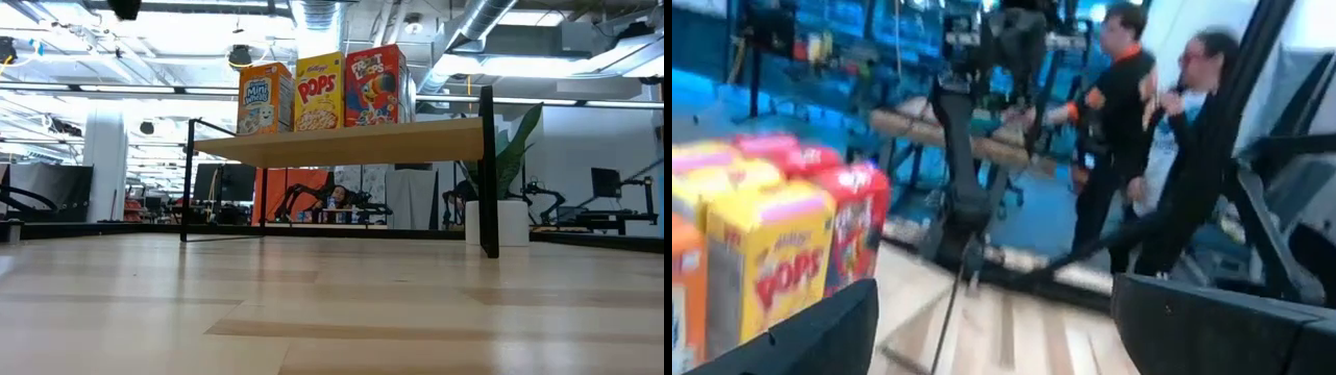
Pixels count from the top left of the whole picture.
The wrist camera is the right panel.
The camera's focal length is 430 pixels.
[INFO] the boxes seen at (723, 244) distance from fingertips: 8 inches
